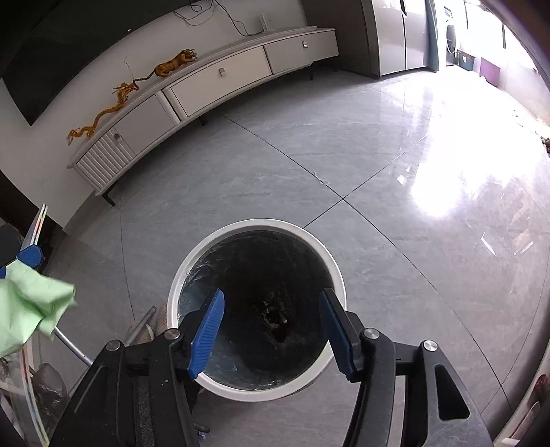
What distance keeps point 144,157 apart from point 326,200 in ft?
4.08

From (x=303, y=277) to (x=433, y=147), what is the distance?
2.644 ft

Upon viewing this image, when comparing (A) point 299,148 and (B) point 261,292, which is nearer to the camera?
(B) point 261,292

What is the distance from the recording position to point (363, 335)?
0.07 meters

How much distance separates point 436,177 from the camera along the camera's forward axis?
0.56 meters

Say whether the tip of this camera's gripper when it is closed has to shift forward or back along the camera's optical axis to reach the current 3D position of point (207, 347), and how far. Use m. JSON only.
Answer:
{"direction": "back", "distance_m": 0.043}

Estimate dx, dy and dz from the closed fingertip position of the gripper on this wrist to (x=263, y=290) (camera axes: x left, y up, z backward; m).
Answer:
(0.019, -0.074, -0.320)

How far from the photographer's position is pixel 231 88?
943mm

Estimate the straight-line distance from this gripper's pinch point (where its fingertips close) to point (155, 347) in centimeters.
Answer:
7.8

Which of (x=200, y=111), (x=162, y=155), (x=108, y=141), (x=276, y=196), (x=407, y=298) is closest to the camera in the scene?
(x=407, y=298)

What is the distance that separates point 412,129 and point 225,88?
3.179ft

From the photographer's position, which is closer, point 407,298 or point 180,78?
point 407,298

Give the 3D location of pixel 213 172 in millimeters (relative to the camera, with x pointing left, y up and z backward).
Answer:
(242, 279, -834)

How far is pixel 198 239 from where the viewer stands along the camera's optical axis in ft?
2.22

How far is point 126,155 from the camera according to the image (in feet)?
2.85

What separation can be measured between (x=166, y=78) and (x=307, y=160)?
83.6 cm

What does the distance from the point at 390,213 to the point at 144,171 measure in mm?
1271

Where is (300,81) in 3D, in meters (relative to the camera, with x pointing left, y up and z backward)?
(-0.196, 1.081, -1.145)

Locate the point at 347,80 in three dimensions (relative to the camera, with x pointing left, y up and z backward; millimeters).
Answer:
(-506, 1059, -1045)

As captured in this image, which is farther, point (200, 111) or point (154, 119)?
point (200, 111)

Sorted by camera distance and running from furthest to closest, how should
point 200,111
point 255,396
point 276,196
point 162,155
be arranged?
1. point 162,155
2. point 200,111
3. point 276,196
4. point 255,396

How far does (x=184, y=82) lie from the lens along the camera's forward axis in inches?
30.79

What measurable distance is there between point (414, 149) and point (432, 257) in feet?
1.51

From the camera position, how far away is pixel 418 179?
570 millimetres

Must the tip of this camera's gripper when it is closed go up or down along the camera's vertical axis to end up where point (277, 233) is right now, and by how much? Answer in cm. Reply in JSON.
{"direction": "up", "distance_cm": 4.6}

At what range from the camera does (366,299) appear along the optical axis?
0.46 metres

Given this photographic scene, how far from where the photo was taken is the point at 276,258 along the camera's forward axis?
1.175 feet
